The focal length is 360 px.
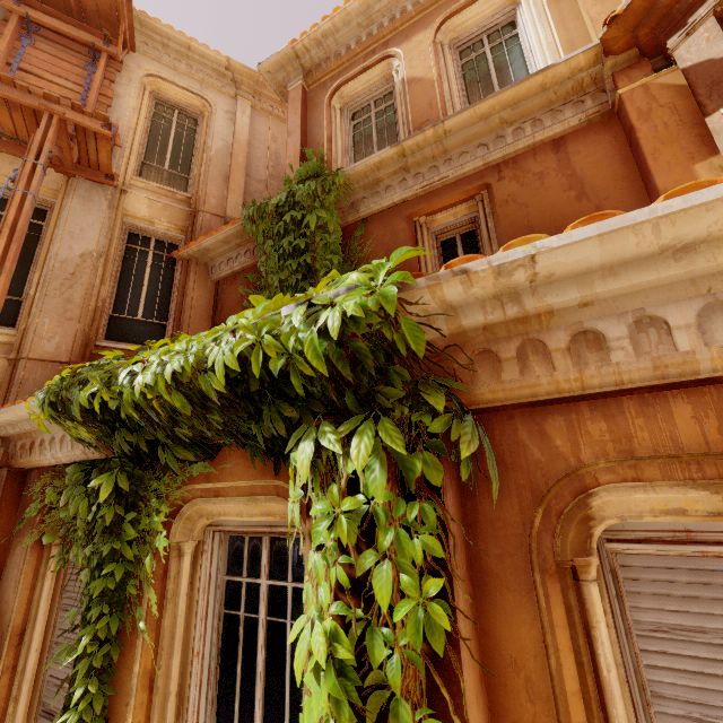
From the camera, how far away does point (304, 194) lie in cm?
592

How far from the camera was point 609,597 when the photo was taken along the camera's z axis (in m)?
1.78

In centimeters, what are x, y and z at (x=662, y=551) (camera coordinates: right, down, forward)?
(143, 91, 172)

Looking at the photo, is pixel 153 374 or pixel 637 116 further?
pixel 637 116

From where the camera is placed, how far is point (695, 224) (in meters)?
1.33

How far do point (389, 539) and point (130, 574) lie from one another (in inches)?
108

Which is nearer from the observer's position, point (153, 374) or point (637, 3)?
point (153, 374)

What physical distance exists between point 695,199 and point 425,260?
4.32 meters

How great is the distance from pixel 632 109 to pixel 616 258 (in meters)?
4.15

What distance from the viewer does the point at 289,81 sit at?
25.9 feet

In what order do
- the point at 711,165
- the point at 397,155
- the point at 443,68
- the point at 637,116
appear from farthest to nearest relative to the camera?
the point at 443,68, the point at 397,155, the point at 637,116, the point at 711,165

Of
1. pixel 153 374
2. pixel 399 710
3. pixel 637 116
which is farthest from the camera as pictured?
pixel 637 116

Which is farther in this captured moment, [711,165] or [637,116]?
[637,116]

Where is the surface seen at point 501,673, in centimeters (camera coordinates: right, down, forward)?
(65, 146, 170)

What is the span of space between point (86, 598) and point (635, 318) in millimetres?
4485

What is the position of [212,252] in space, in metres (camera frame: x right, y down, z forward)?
(-3.09, -2.27, 7.52)

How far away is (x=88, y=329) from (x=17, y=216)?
6.55 ft

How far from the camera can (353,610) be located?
5.32 feet

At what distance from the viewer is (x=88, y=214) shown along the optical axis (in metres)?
6.88

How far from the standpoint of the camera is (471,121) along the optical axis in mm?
5059

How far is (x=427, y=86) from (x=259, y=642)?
7.82 meters

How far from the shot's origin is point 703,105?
3.55 meters

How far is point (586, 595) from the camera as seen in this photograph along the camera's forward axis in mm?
1723
